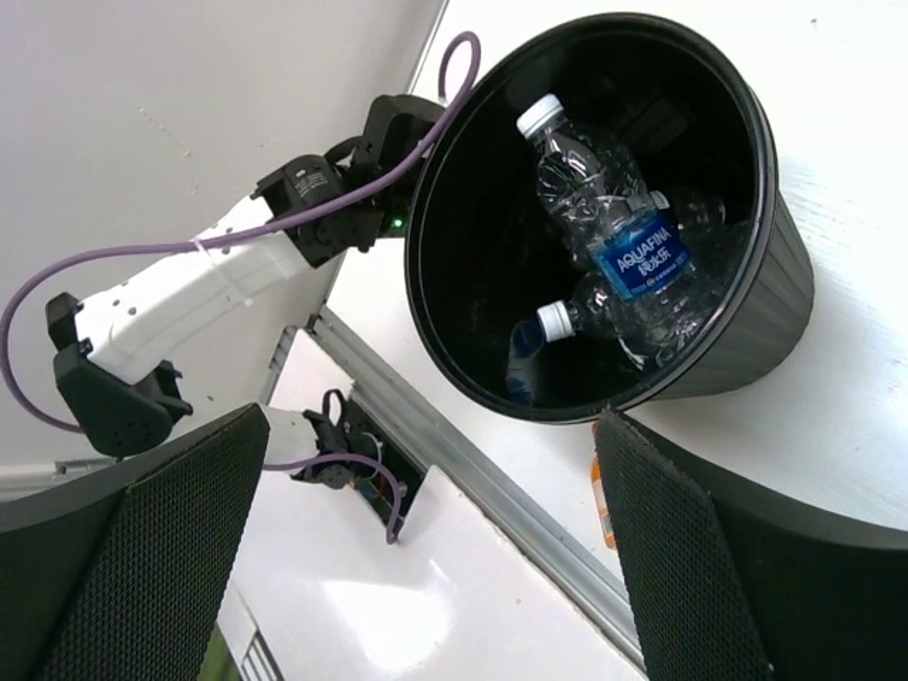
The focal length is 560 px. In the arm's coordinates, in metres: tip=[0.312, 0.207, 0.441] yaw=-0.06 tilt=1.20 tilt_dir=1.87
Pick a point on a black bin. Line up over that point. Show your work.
Black bin: pixel (639, 77)
Spot straight below the gripper: (791, 436)
Offset right in the image ≈ -0.017 m
Offset up in the image ≈ 0.215 m
Image right, in the arm's axes = (cos(yaw), sin(yaw)) = (cos(-0.06), sin(-0.06)) = (0.998, -0.060)
Image up, in the arm's axes = (-sin(yaw), cos(yaw)) = (0.060, 0.998)
Move = offset right × image right + offset up × image up = -0.017 × (0.998, -0.060) + 0.215 × (0.060, 0.998) = (-0.004, 0.216) m
New position = tip + move = (0.312, 0.207) + (-0.004, 0.216) = (0.308, 0.423) m
Length of the move = √((-0.004)² + 0.216²) = 0.216 m
Lined up already (within 0.02 m)? 0.216 ≥ 0.02, so no
